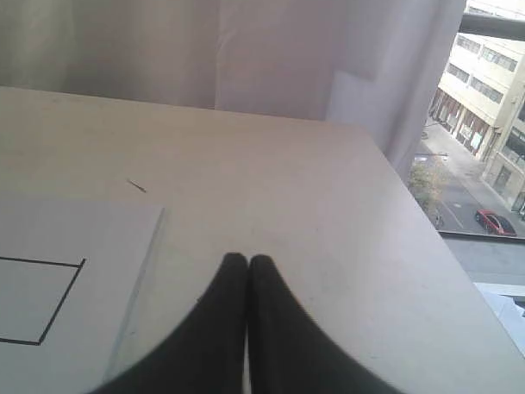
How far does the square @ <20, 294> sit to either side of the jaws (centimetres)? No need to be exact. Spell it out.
Left by seventeen centimetres

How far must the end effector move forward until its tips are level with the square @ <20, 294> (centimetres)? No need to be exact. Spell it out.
Eighteen centimetres

